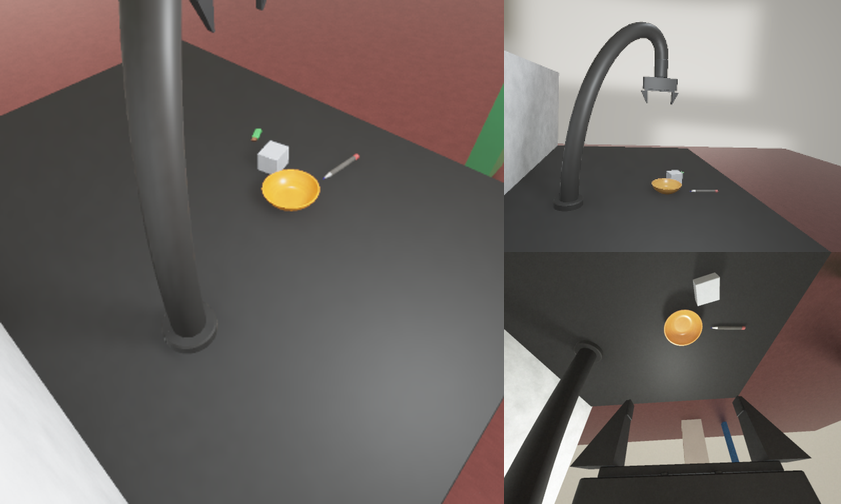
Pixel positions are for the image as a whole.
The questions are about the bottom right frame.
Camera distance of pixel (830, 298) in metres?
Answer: 1.13 metres
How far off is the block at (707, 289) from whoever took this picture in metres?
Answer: 0.30 metres
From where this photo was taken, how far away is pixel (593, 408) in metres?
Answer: 2.43 metres
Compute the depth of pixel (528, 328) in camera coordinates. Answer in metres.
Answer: 0.41 metres
